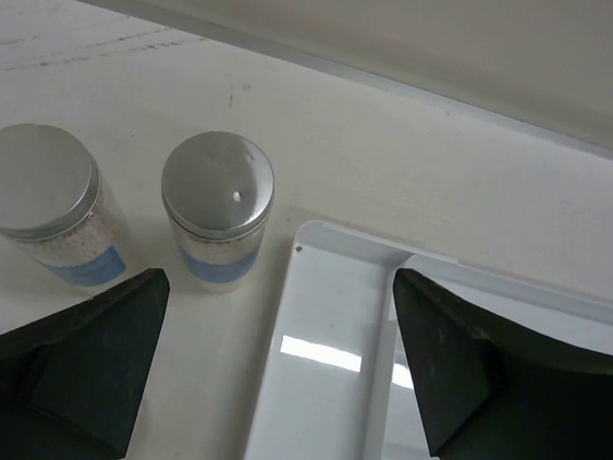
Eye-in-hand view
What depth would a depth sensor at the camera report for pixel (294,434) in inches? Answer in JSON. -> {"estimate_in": 12.4}
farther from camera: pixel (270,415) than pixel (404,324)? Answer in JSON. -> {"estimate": true}
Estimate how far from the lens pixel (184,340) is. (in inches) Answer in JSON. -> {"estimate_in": 12.8}
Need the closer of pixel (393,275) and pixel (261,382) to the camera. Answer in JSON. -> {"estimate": "pixel (261,382)"}
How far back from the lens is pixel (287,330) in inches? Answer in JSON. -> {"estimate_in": 13.5}
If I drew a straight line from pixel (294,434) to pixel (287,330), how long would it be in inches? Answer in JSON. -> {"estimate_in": 3.0}
